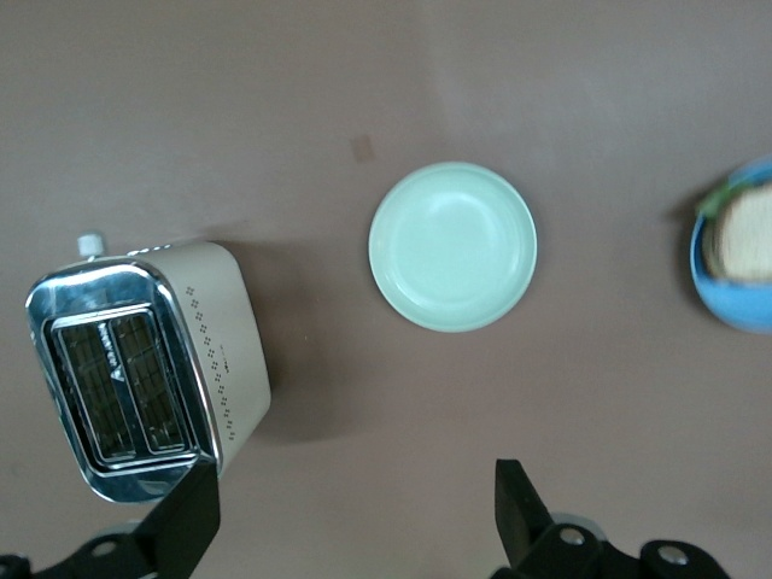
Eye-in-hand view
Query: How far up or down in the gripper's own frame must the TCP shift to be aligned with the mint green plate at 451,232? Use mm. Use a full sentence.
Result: The up/down move of the end effector in its own frame that lines it up with the mint green plate at 451,232 is 102 mm up.
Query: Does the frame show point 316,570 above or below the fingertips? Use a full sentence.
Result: Point 316,570 appears below the fingertips in the frame.
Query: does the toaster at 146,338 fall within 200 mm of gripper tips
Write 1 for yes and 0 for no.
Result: 0
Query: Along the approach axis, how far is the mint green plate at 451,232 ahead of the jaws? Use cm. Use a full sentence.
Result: Moving straight along its axis, the tool tip reaches the level of the mint green plate at 451,232 after 41.8 cm.
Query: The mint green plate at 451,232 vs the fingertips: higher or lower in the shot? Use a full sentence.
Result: The mint green plate at 451,232 is higher in the shot.
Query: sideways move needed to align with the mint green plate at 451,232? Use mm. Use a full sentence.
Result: The side offset from the fingertips to the mint green plate at 451,232 works out to 85 mm right.
